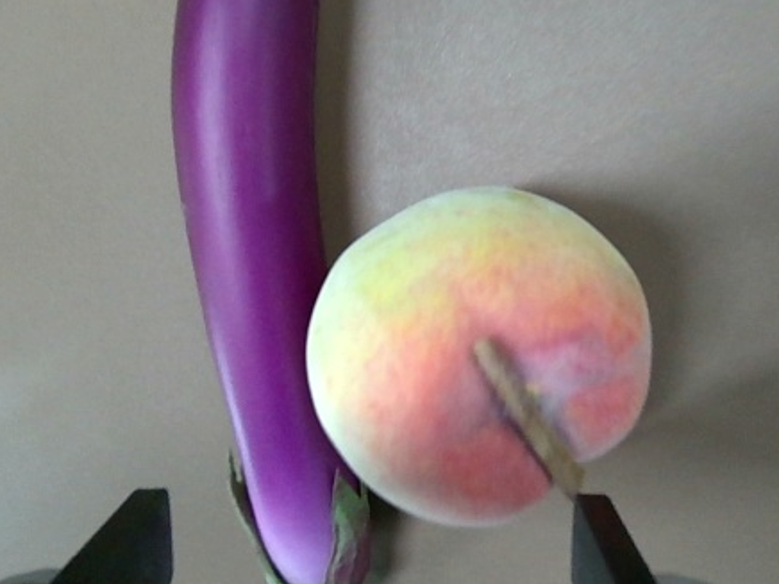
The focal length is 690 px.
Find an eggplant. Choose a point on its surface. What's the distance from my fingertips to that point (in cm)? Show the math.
Where the fingertips would meet: pixel (378, 509), depth ≈ 16.4 cm
Eggplant: pixel (251, 184), depth ≈ 18.8 cm
Forward = object depth - fingertip depth = 18.8 - 16.4 = 2.4 cm
Right of the fingertips ≈ -3.6 cm
Down from the fingertips ≈ -8.0 cm
Straight-line distance = √(forward² + right² + down²) = √(2.4² + (-3.6)² + (-8.0)²) = 9.1 cm
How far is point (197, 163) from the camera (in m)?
0.190
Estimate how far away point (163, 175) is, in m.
0.241
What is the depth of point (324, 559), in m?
0.204
